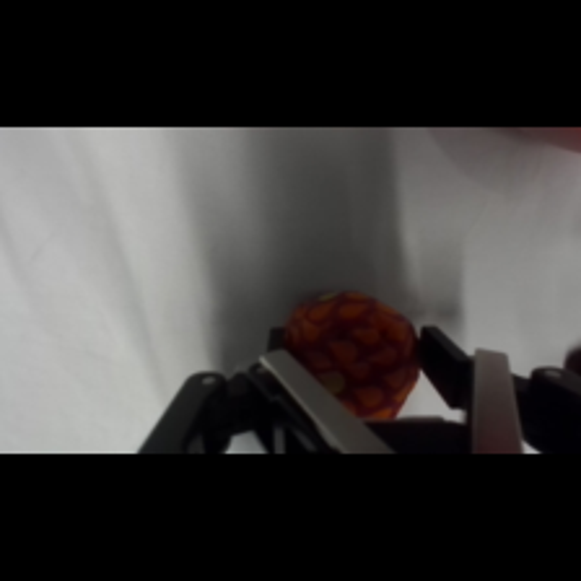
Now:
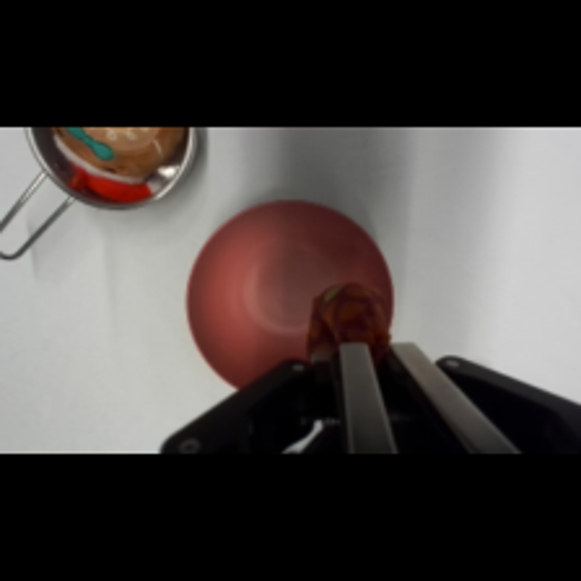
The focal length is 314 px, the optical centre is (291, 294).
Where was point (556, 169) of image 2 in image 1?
out of view
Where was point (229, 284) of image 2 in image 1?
out of view
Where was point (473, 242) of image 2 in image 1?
out of view
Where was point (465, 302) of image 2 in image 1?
out of view
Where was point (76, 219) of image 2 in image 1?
out of view
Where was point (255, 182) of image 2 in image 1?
out of view
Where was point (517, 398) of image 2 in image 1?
on the gripper
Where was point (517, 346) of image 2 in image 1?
out of view
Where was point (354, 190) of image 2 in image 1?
out of view
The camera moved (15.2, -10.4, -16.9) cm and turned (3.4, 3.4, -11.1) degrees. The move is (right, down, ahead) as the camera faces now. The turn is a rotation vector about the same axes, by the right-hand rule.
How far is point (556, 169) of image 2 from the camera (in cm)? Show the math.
In image 1: out of view, so can't triangulate
Estimated depth: about 30.7 cm
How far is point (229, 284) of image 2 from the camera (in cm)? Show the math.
In image 1: out of view, so can't triangulate
Estimated depth: about 30.4 cm
